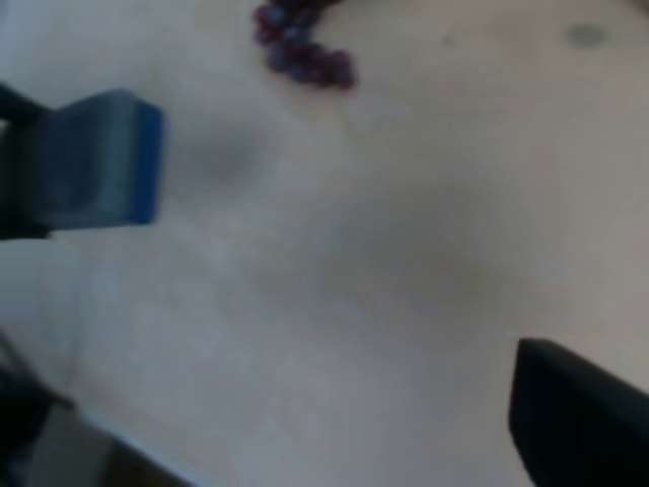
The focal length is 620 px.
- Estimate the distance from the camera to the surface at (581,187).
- Around 37.5 centimeters
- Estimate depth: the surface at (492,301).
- Around 38.1 centimeters
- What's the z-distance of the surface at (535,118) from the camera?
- Around 40.0 centimeters
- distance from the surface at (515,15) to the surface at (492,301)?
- Around 19.9 centimeters
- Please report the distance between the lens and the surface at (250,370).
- Around 45.1 centimeters
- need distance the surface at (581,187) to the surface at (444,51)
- Around 14.4 centimeters
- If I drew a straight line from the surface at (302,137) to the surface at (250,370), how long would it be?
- Around 18.2 centimeters
